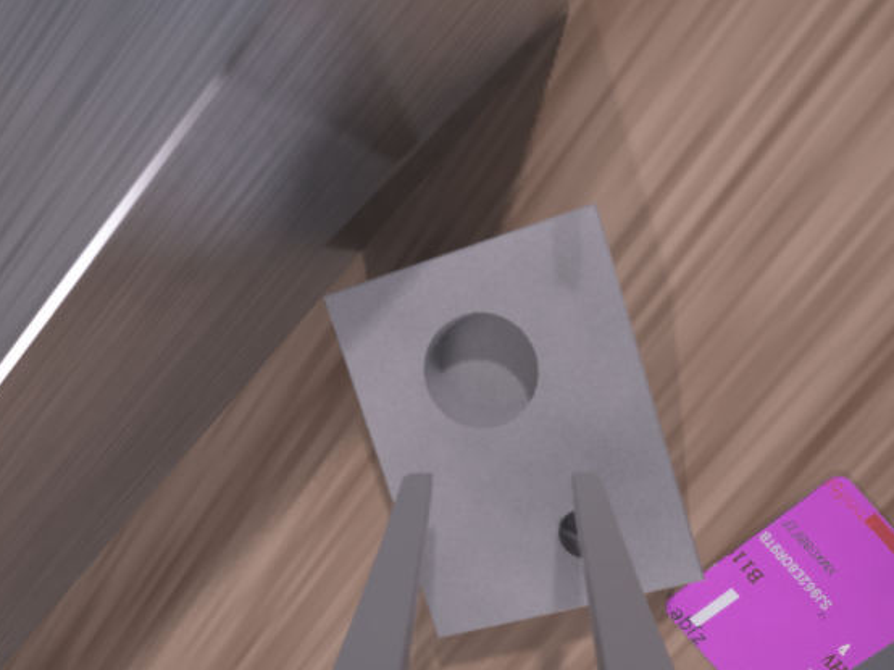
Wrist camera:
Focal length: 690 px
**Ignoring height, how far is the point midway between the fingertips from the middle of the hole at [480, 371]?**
0.02 m

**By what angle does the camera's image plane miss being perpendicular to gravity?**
14°

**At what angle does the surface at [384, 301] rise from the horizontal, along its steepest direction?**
0°

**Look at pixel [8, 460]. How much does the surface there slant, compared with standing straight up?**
0°

